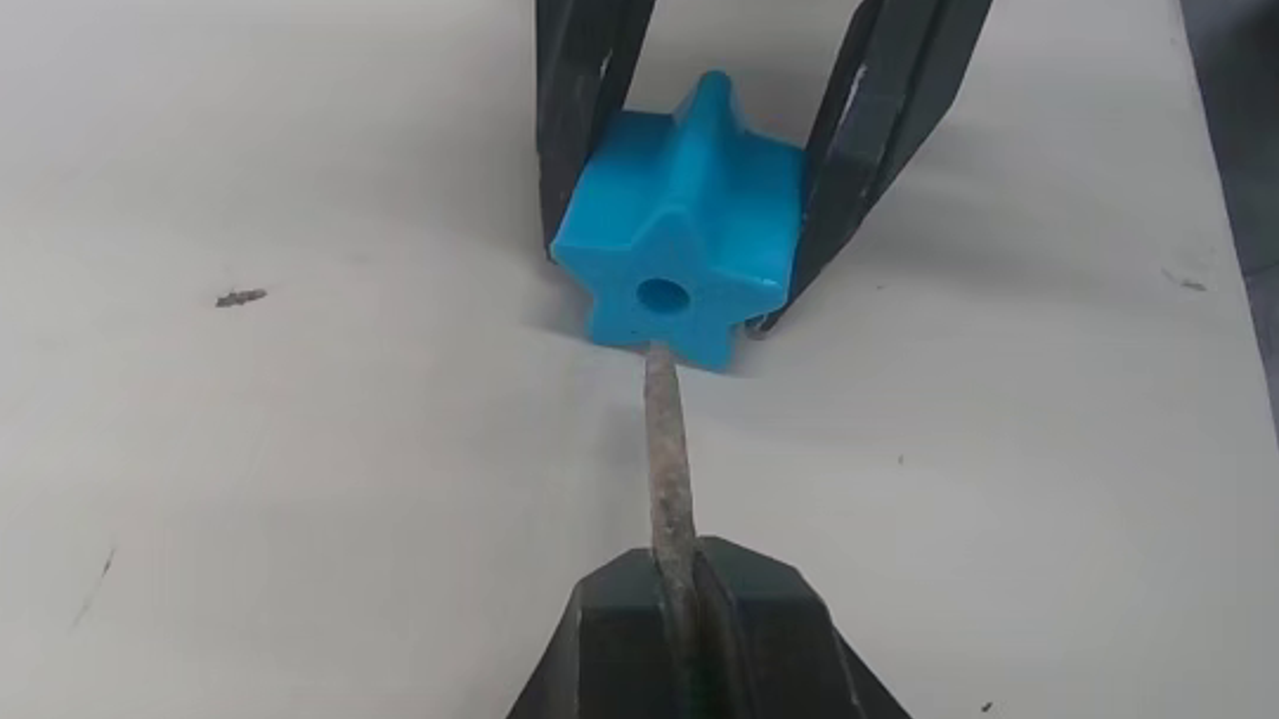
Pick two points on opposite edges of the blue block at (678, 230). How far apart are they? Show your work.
True size ≈ 3.9 cm
Edge pixels: (653, 340), (714, 75)
Apparent size = sqrt((714 - 653)^2 + (340 - 75)^2) = 272 px
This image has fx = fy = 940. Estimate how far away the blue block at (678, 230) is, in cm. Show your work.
Distance = focal length * true size / apparent size = 940 * 3.9 / 272 = 13.5 cm
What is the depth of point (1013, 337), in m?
0.151
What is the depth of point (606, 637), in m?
0.073
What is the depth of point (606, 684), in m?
0.068
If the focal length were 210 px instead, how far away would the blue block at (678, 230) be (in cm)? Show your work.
Distance = focal length * true size / apparent size = 210 * 3.9 / 272 = 3.0 cm
